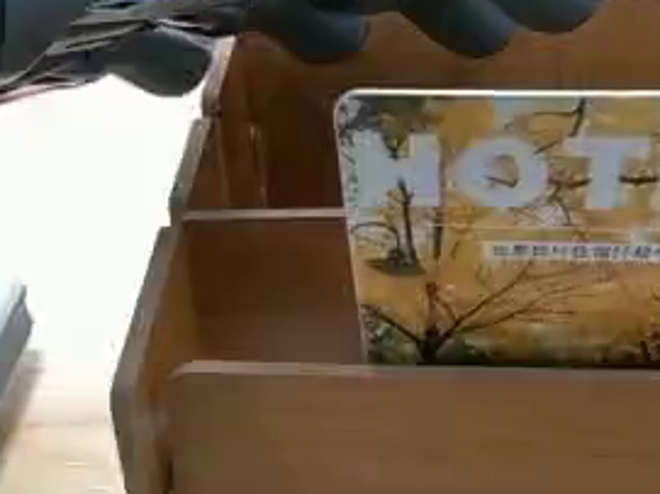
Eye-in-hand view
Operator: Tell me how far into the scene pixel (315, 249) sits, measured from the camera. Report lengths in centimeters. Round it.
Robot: Around 16 cm
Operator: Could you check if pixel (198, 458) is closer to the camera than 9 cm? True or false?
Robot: False
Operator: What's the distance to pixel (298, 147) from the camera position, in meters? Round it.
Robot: Around 0.21 m
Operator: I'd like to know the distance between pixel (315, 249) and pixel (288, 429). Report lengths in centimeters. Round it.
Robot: Around 3 cm
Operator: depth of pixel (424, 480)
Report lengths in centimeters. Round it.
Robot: Around 14 cm
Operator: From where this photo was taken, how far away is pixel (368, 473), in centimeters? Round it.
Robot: Around 14 cm
